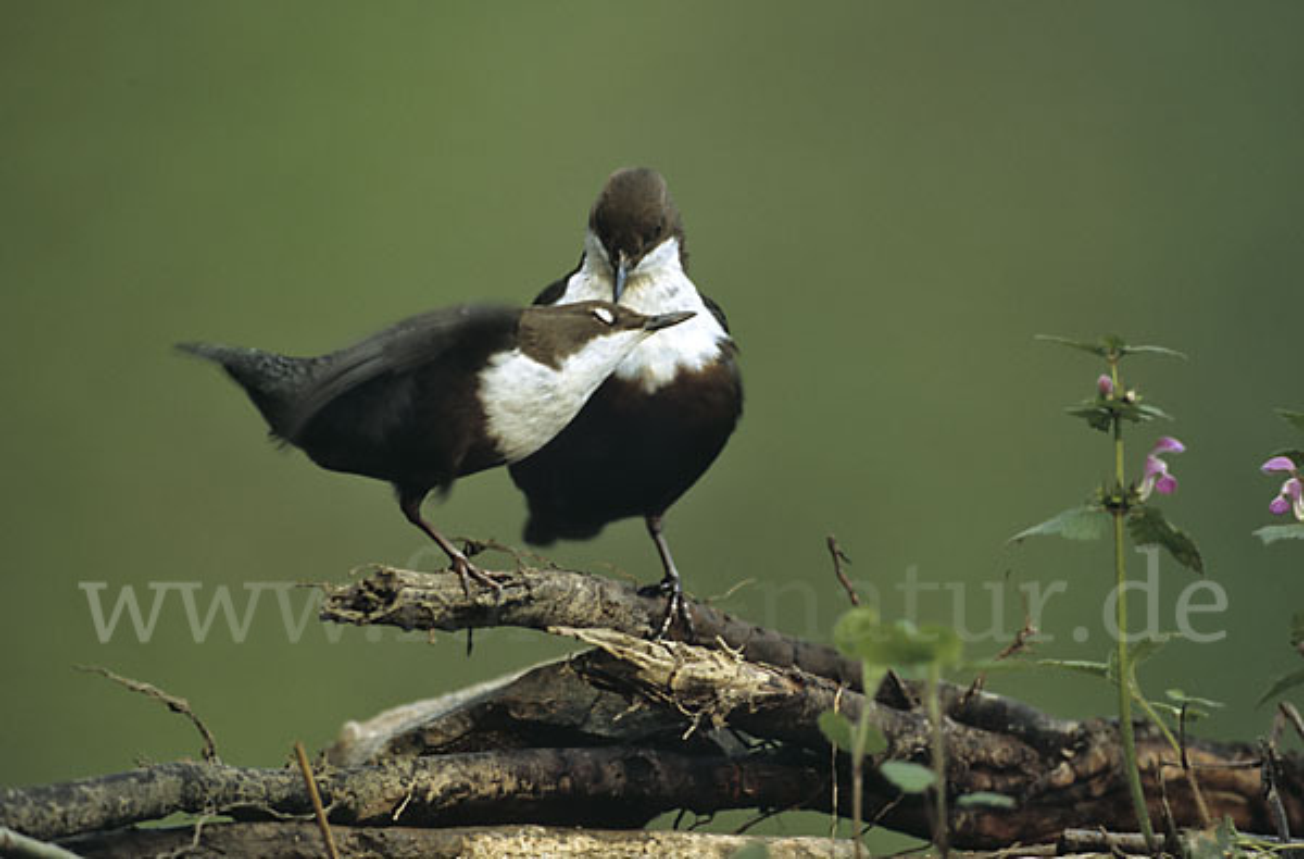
(1) Okay, and how long is the twig at column 166, row 701? Answer in cm. A rough figure will do.
Solution: 6 centimetres
(2) Give me the direct distance from the nettle plant at column 1124, row 523 to the twig at column 166, row 701. Answer in cm. A rough figure will do.
Solution: 31 centimetres
(3) Quick question, how long is the nettle plant at column 1124, row 523? Answer in cm. A rough figure will do.
Solution: 16 centimetres
